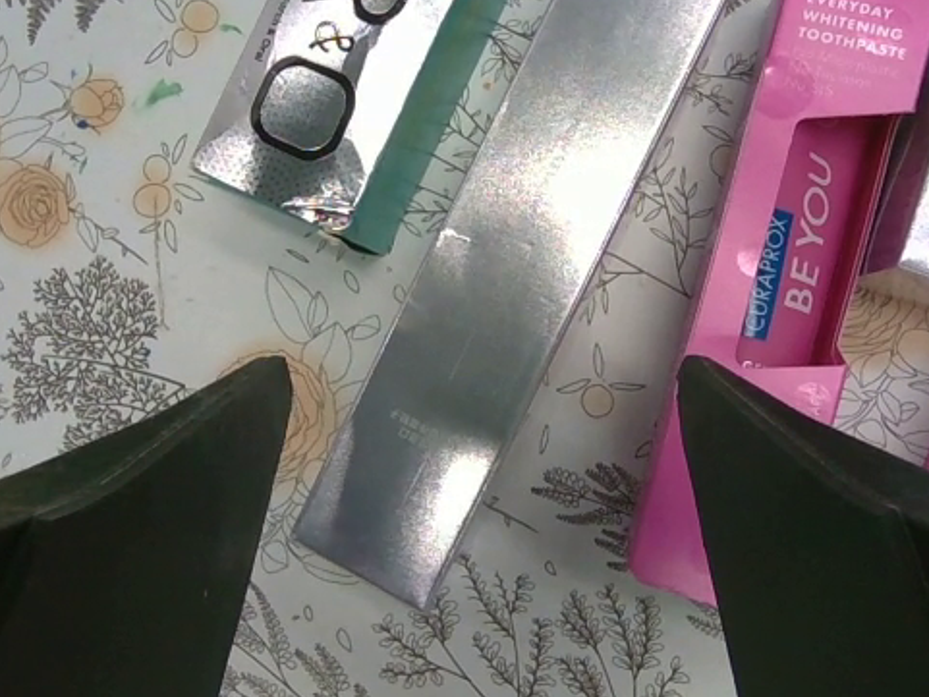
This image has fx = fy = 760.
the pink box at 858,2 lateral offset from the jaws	Right 9.0cm.
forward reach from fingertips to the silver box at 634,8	8.1cm.
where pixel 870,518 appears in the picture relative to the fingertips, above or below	Below.
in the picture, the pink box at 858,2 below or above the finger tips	Above.
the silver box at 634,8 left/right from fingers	Right 3.5cm.
